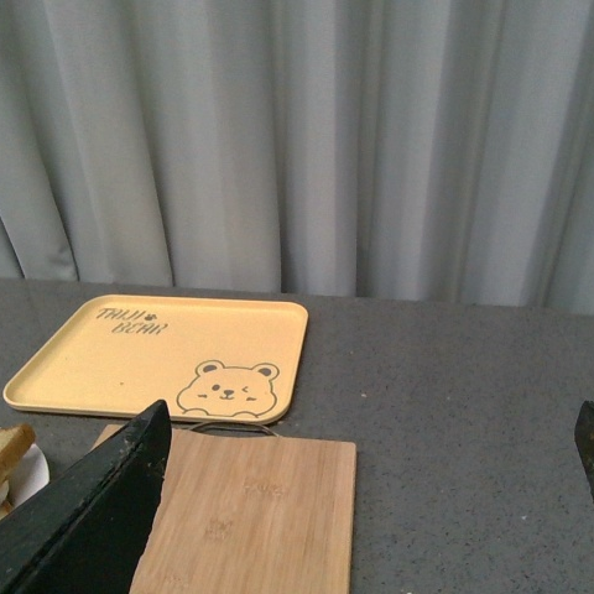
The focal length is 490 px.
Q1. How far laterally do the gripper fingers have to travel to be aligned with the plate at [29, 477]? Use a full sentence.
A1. The left/right gap between the gripper fingers and the plate at [29, 477] measures 0.255 metres to the left.

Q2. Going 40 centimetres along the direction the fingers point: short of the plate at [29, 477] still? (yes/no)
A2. no

